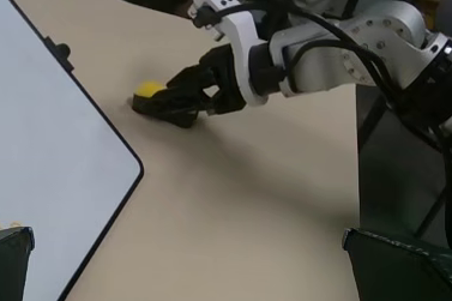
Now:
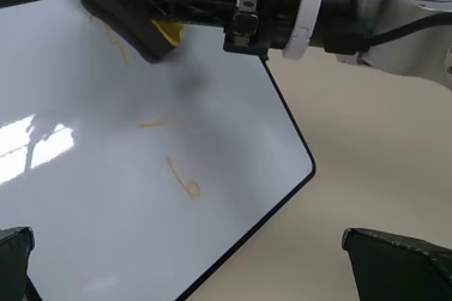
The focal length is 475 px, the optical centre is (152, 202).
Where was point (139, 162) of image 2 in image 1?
out of view
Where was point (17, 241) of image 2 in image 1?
on the gripper
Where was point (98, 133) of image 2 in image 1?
out of view
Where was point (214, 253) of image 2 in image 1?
[55, 289]
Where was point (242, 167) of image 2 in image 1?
[68, 189]
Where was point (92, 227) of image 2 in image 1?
out of view
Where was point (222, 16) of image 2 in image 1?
moved
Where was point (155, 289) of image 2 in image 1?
out of view
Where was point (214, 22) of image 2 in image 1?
moved
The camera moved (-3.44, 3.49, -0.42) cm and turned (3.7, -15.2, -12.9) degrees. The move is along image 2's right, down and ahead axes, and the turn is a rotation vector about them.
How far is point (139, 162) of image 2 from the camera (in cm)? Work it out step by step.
Match in image 1: out of view, so can't triangulate
Depth by eye ~ 28.7 cm
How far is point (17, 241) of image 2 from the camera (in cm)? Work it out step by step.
Match in image 1: it moves with the camera, so can't triangulate
Depth by eye ~ 9.6 cm
